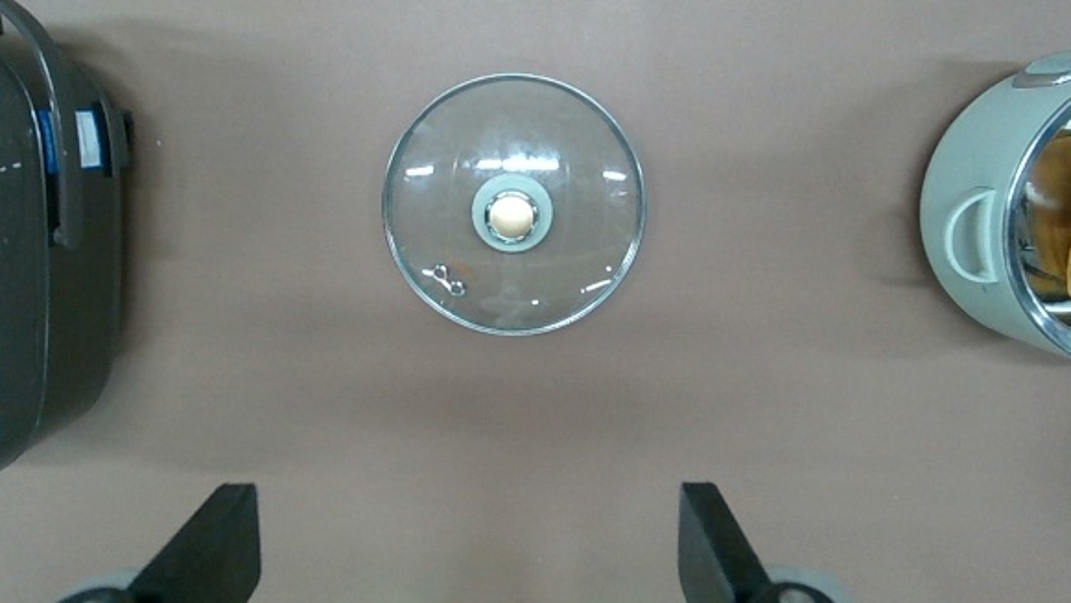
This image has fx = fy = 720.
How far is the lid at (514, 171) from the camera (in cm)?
66.2
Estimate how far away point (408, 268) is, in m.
0.664
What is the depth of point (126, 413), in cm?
68.9
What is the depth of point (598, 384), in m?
0.680
